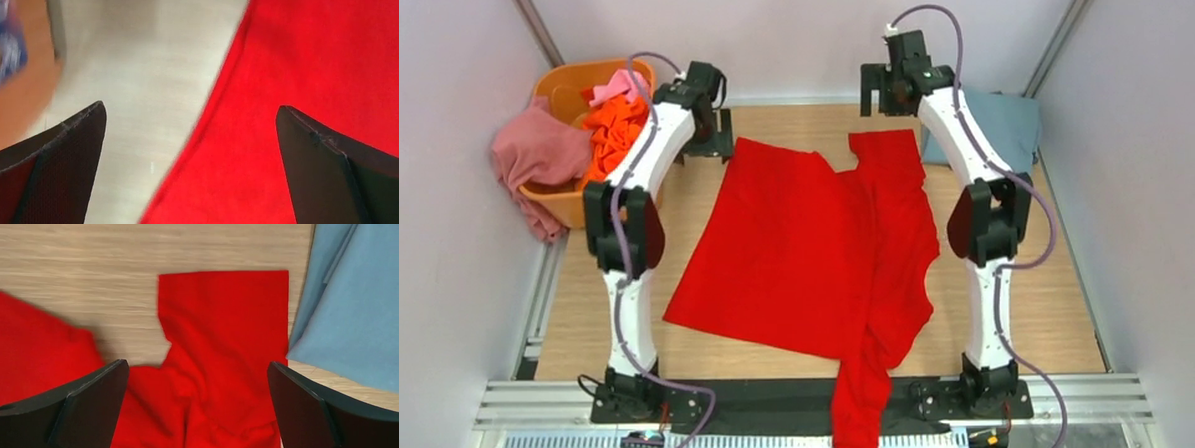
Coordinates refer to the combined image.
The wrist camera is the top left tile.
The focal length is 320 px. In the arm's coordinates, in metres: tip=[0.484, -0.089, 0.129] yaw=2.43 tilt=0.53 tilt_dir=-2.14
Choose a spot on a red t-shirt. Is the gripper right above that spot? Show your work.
Red t-shirt: at (348, 36)
Where the gripper would land: (206, 46)
Error right in the picture ~ 0.105 m
Error up in the picture ~ 0.011 m
Picture right, in the arm's axes = (cos(yaw), sin(yaw)) = (cos(2.43), sin(2.43)) = (-0.757, 0.653)
Picture up, in the arm's axes = (-sin(yaw), cos(yaw)) = (-0.653, -0.757)
Move = error right * picture right + error up * picture up = 0.105 * (-0.757, 0.653) + 0.011 * (-0.653, -0.757) = (-0.087, 0.060) m
Target = tip + move = (0.484, -0.089) + (-0.087, 0.060) = (0.397, -0.029) m
Length of the move = sqrt((-0.087)**2 + 0.060**2) = 0.106 m
Lined up (within 0.02 m)? 0.106 >= 0.02, so no
